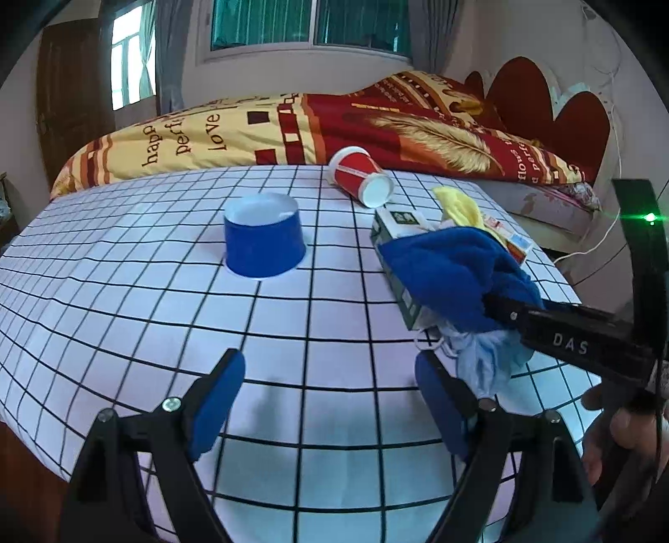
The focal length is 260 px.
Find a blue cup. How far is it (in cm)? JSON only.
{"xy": [261, 238], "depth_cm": 20.1}
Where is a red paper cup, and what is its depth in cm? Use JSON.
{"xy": [362, 176], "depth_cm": 30.4}
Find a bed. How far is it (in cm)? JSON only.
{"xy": [293, 125], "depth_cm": 44.1}
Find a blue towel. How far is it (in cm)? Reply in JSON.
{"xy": [452, 272], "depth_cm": 16.3}
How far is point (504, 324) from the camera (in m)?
0.14
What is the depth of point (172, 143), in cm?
43.6
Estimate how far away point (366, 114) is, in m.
0.48
